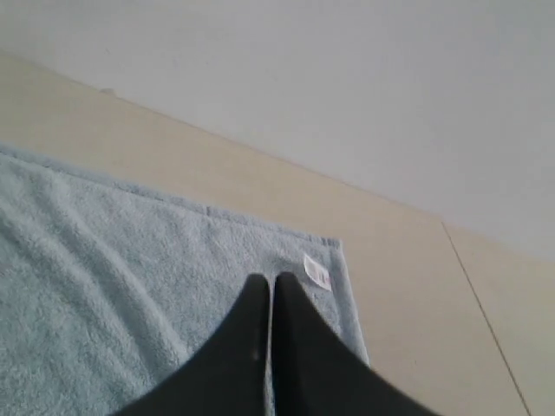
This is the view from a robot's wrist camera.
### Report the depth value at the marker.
Can't see any marker.

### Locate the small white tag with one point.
(317, 271)

